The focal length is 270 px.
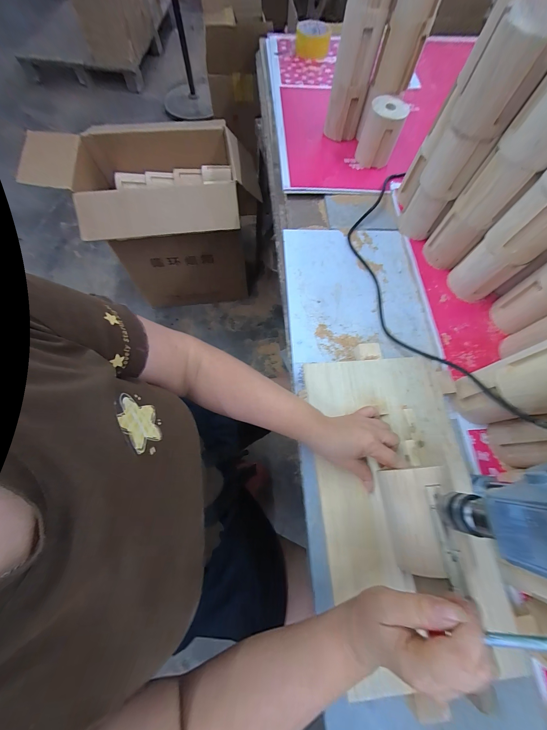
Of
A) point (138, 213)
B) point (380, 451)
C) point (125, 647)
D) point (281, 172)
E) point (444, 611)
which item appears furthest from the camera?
point (138, 213)

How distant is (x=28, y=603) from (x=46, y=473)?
0.198 ft

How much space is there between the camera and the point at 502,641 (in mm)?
184

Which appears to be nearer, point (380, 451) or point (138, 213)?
point (380, 451)

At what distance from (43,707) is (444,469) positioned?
349 millimetres

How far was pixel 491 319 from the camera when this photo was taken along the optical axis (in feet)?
1.671

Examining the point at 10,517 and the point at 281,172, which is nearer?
the point at 10,517

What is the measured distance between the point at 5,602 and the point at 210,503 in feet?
0.883

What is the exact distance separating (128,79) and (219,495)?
2.610 metres

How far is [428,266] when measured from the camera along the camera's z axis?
0.554 meters

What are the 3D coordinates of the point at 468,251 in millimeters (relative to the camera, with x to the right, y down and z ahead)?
(357, -208, 493)

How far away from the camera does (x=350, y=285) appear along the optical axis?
52.0 cm

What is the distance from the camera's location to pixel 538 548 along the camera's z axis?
0.162m

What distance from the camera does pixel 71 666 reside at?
14.7 cm

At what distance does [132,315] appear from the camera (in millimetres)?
267

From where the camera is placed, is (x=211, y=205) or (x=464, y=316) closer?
(x=464, y=316)

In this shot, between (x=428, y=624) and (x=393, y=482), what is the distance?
0.127 metres

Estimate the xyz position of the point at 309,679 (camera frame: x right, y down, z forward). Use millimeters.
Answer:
(30, 263, 225)

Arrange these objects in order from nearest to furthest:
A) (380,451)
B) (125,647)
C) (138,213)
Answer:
(125,647)
(380,451)
(138,213)

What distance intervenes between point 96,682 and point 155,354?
8.95 inches

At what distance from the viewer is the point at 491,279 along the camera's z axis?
0.466m

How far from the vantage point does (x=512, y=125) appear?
0.363m

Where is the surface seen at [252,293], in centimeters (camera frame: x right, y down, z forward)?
(-10.1, -34.7, 130.3)
